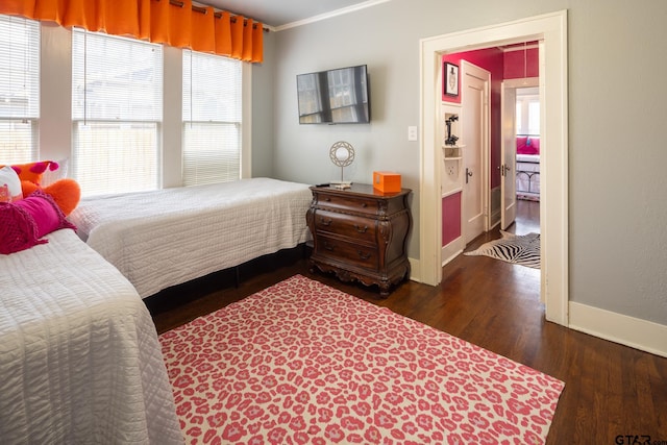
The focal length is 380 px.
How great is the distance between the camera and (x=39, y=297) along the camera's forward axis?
1.22m

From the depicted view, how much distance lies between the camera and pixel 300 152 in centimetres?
419

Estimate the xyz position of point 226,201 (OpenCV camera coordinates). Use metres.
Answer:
(-0.86, -0.17, 3.04)

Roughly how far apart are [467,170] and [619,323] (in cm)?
243

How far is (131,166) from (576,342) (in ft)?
12.1

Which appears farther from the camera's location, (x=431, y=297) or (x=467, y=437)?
(x=431, y=297)

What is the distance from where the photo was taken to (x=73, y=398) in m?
1.11

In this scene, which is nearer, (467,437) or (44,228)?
(467,437)

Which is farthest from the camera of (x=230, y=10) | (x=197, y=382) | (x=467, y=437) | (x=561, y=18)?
(x=230, y=10)

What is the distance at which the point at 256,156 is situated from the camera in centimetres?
436

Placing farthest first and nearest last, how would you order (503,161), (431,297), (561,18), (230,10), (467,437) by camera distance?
(503,161) > (230,10) > (431,297) > (561,18) > (467,437)

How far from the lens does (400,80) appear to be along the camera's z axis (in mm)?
3250

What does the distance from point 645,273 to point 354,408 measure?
75.7 inches

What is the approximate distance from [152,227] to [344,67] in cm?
232

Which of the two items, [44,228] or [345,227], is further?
[345,227]

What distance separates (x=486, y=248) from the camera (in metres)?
4.35

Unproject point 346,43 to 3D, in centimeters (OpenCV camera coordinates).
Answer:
(13, -172, 361)

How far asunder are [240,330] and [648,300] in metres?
2.53

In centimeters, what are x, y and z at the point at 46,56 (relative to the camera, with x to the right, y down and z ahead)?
(-209, -121, 274)

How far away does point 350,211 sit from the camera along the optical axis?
317 cm

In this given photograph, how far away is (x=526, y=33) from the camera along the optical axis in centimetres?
254

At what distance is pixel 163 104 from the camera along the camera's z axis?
345 centimetres

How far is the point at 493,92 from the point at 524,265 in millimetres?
2562
